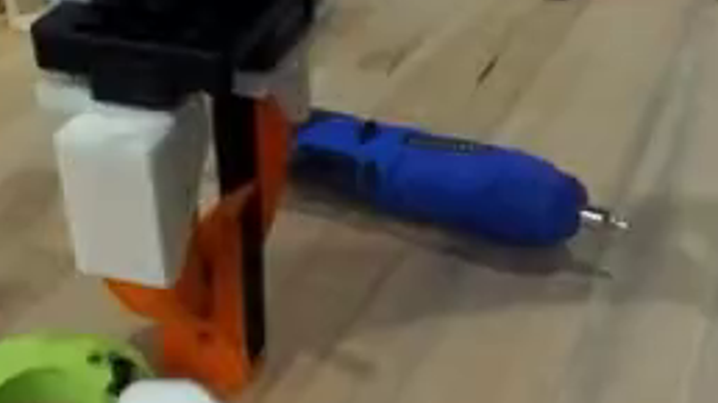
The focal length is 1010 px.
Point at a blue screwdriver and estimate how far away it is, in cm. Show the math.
Location: (482, 190)
Edges: (449, 227), (470, 143)
Apparent size = sqrt((470 - 449)**2 + (227 - 143)**2) = 87 px
Real size ~ 4.3 cm
Depth = focal length * real size / apparent size = 1010 * 4.3 / 87 = 49.9 cm
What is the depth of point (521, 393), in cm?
42.2
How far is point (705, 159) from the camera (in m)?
0.602
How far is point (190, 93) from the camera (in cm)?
30.3
